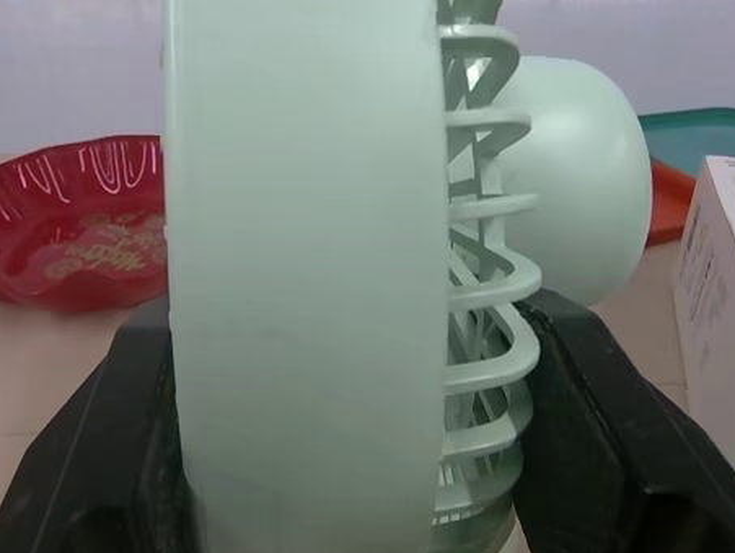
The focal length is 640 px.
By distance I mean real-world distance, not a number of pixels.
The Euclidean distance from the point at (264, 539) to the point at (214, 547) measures 5 millimeters.
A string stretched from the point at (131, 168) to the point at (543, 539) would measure 518 millimeters.
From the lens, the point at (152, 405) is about 61 millimeters away.
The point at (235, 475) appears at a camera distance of 61 millimeters.
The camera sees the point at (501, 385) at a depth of 68 millimeters.
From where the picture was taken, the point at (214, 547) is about 65 millimeters away.
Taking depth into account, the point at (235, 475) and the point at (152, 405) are 10 millimeters apart.
